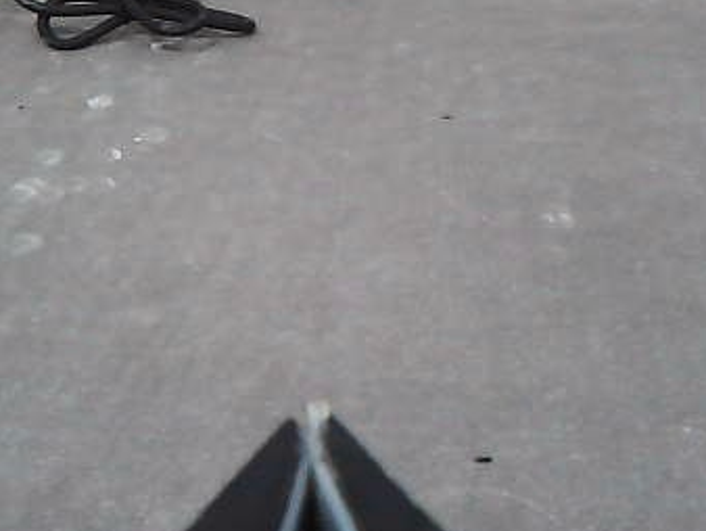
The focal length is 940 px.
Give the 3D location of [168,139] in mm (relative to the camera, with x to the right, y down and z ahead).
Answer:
(-92, -63, 465)

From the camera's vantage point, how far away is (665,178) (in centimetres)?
44.0

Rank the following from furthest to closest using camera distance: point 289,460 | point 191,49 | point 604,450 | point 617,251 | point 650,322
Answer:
point 191,49 → point 617,251 → point 650,322 → point 604,450 → point 289,460

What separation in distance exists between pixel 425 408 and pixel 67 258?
6.33 inches

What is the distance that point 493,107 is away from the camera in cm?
50.1

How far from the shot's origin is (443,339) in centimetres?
33.8

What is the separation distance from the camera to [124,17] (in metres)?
0.574

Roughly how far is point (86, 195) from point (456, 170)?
17.0cm

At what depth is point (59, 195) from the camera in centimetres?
41.4

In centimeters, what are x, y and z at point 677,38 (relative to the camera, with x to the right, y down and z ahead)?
(19.9, -13.9, 58.7)

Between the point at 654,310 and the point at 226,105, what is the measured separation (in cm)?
25.0

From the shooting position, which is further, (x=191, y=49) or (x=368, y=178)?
(x=191, y=49)

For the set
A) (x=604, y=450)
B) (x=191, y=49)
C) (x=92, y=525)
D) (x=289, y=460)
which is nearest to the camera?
(x=289, y=460)

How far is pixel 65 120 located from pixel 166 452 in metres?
0.247

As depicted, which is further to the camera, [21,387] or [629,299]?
[629,299]

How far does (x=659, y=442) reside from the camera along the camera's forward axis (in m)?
0.299

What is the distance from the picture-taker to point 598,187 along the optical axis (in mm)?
433

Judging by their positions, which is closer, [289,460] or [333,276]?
[289,460]

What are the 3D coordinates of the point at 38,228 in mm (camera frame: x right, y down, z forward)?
(-132, -15, 392)

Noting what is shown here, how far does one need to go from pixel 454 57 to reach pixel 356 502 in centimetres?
48.6

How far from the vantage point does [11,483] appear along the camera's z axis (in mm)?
275

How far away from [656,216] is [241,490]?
1.126 feet

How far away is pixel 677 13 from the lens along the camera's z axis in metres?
0.628
